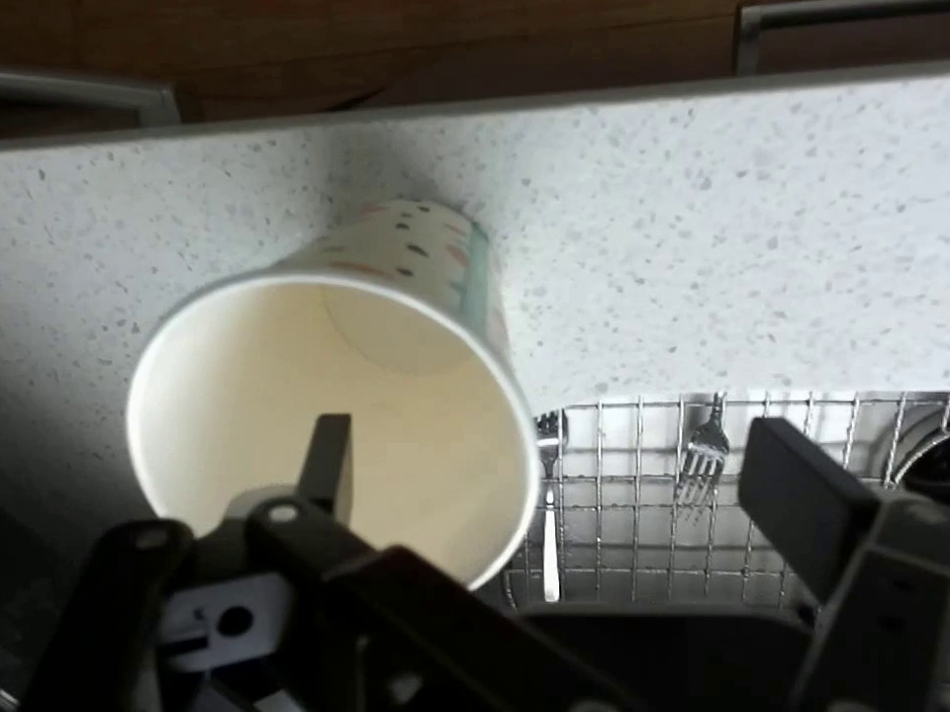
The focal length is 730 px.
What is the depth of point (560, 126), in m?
0.218
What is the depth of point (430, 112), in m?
0.225
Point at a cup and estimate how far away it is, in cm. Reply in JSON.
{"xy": [356, 329], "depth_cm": 25.3}
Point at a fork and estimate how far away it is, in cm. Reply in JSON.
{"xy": [708, 441], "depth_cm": 49.8}
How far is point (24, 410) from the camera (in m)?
0.301
